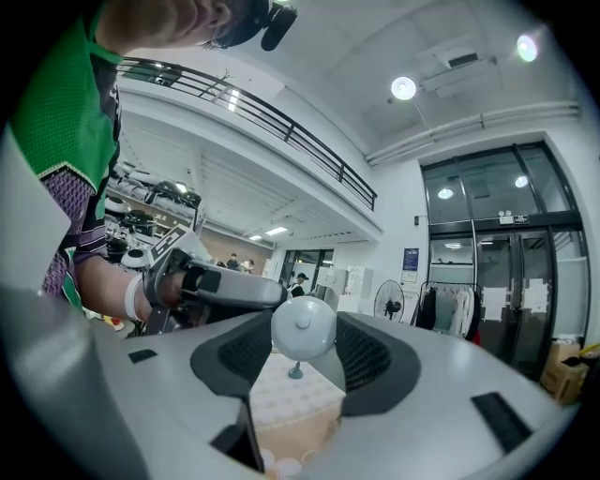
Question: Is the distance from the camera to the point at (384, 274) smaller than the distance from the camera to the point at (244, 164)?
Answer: No

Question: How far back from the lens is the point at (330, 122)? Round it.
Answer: 3.1 meters

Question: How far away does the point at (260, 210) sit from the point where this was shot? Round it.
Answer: 3.4 meters

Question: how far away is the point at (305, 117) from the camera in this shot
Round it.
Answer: 2.6 meters

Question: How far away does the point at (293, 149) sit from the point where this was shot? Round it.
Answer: 1.8 meters

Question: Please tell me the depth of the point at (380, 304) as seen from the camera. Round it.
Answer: 2.6 meters

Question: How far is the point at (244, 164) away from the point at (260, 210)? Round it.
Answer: 1.8 meters

